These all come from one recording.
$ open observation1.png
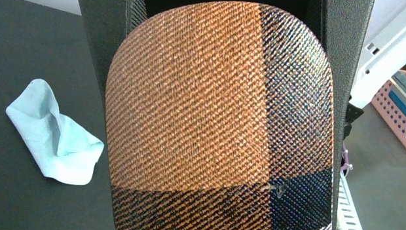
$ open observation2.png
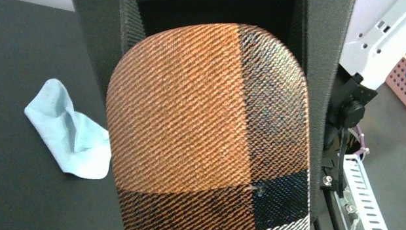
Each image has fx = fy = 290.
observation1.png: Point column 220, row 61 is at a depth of 6.6 cm.
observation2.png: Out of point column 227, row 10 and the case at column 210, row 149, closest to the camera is the case at column 210, row 149.
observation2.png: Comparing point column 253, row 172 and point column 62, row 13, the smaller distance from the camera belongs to point column 253, row 172.
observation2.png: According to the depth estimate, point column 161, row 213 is 8.0 cm from the camera.
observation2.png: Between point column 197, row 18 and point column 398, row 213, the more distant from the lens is point column 398, row 213.
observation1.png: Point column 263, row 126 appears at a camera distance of 6.6 cm.
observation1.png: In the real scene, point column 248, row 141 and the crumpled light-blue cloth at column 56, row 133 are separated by 36.8 cm, point to point.
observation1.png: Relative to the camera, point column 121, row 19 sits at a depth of 9.1 cm.
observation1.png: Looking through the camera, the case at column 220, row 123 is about 6.7 cm away.
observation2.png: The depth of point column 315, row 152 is 9.4 cm.
